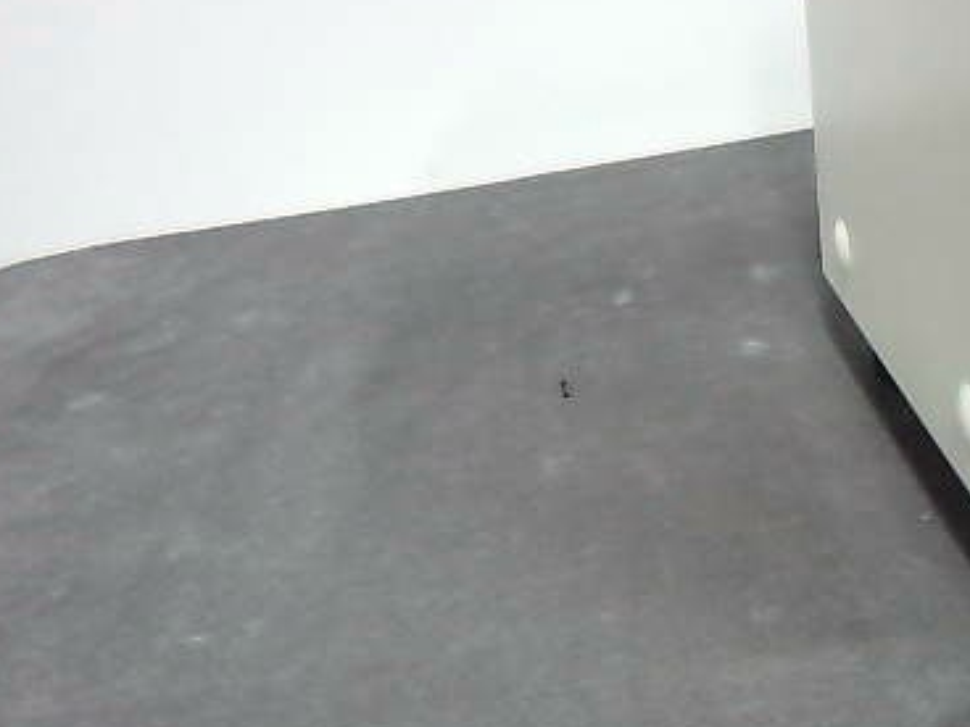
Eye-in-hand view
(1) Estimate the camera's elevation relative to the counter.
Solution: Around 0.206 metres
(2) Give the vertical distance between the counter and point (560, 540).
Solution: Around 0.000 metres
